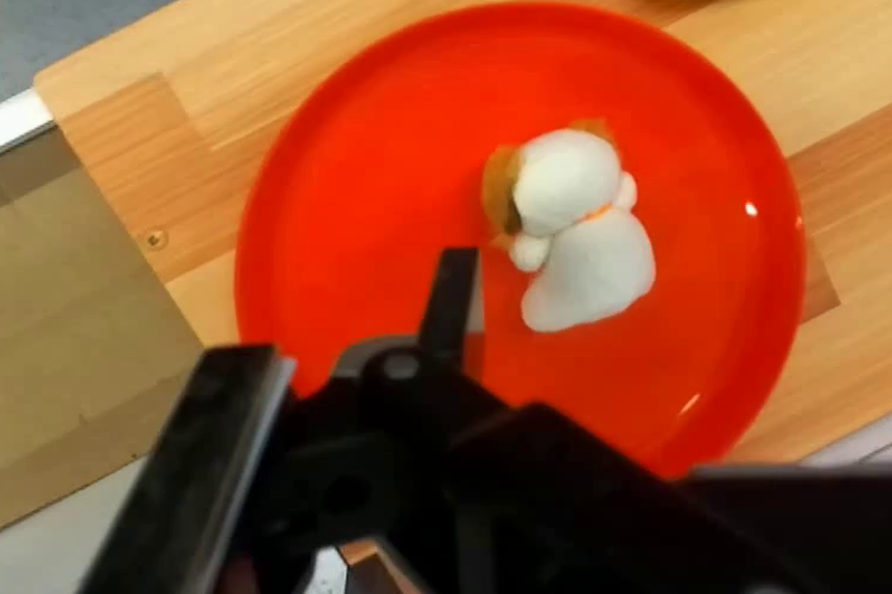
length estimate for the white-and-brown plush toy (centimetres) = 5.9
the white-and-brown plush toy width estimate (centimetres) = 4.1
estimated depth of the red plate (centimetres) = 28.2
